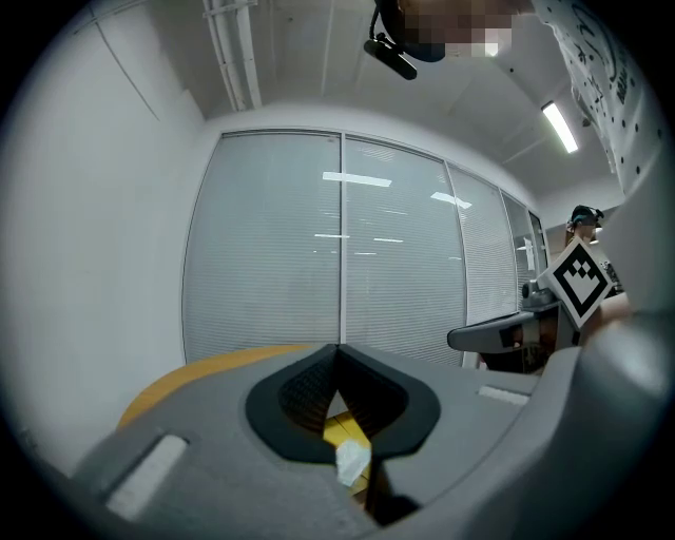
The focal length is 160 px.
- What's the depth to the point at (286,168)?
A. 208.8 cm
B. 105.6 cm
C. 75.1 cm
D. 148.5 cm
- B.
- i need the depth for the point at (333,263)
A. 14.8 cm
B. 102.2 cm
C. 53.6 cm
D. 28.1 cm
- B.
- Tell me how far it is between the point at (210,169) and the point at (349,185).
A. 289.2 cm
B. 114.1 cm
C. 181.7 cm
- B.
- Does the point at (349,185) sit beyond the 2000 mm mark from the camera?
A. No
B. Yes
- A.
